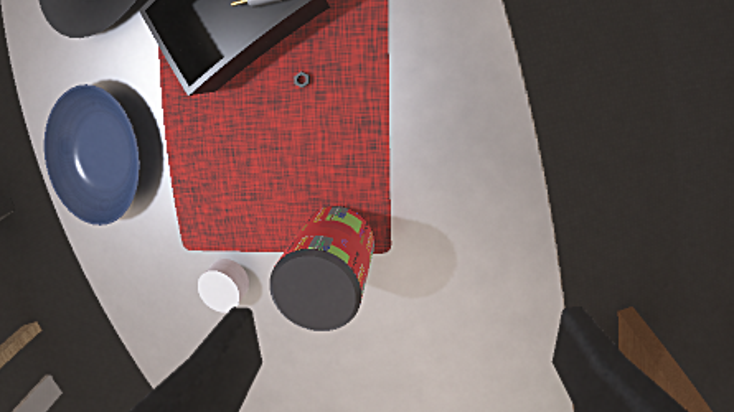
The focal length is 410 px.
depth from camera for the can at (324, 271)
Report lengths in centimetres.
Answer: The can at (324, 271) sits about 30.4 centimetres away.
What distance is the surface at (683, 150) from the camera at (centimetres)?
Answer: Roughly 115.8 centimetres from the viewpoint.
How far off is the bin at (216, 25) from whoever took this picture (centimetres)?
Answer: Its depth is about 35.9 centimetres.
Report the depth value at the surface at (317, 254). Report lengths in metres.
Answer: The surface at (317, 254) sits about 0.302 metres away.
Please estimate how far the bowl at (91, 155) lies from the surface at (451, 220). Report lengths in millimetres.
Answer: Around 417 millimetres.
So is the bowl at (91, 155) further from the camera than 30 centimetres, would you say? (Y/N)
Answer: Y
